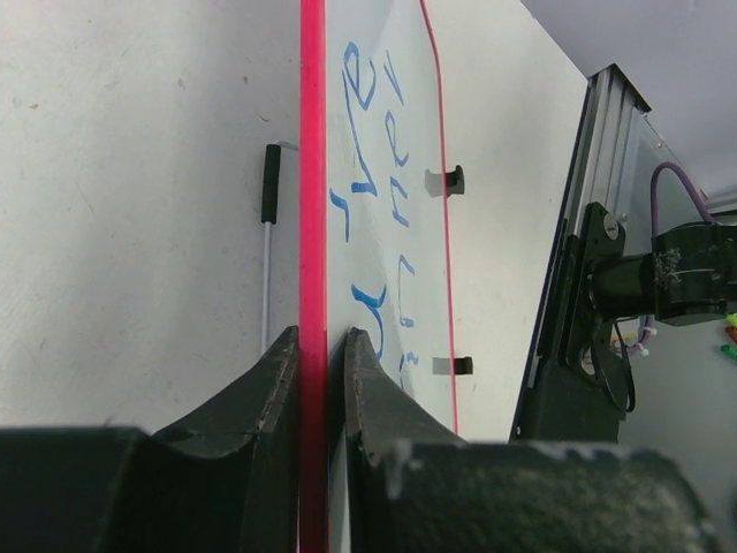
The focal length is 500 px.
Estimate how far from the lens the spot at 191,285 is. Reply in plain English. From the lens, the spot at 191,285 is about 296 millimetres away.
If you measured from the camera, would the spot at 111,260 or the spot at 608,32 be closer? Reply in plain English. Between the spot at 608,32 and the spot at 111,260, the nearer to the camera turns out to be the spot at 111,260.
Can you see whether the spot at 256,303 or the spot at 465,402 is farther from the camera? Reply in plain English. In terms of distance to the camera, between the spot at 256,303 and the spot at 465,402 the larger belongs to the spot at 465,402.
What distance is the spot at 471,385 from the camera at? Reply in plain English. The estimated depth of the spot at 471,385 from the camera is 421 millimetres.
Depth of the spot at 228,186 from the viewer? Reply in plain English. The spot at 228,186 lies at roughly 319 millimetres from the camera.
